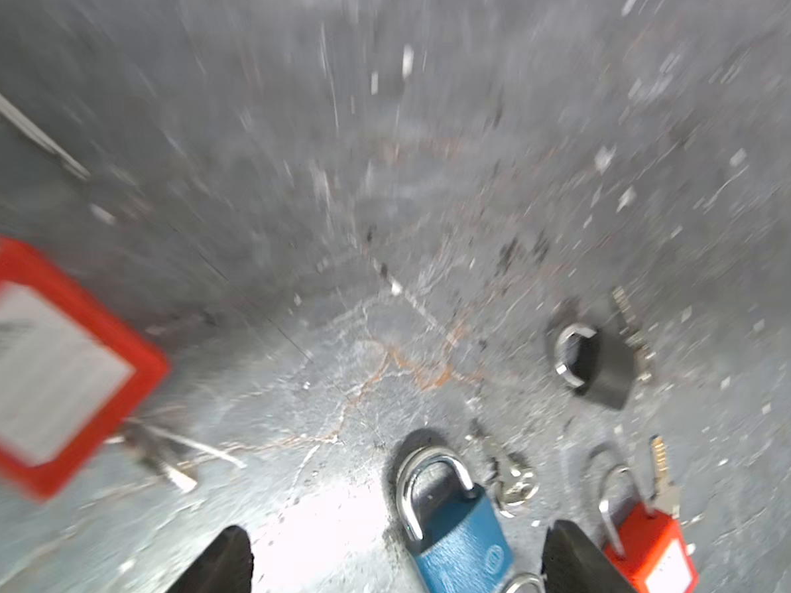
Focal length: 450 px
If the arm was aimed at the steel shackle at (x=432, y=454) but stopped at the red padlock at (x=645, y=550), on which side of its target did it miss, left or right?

right

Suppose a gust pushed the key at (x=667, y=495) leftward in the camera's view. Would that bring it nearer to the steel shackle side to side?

yes

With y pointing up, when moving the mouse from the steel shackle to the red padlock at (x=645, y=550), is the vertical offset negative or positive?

negative

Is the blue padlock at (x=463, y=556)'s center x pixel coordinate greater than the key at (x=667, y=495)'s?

no

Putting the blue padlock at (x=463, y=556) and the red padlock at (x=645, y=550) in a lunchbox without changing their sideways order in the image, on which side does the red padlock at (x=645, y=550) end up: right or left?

right

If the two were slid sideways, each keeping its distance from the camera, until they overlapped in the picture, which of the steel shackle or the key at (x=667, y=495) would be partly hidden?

the key

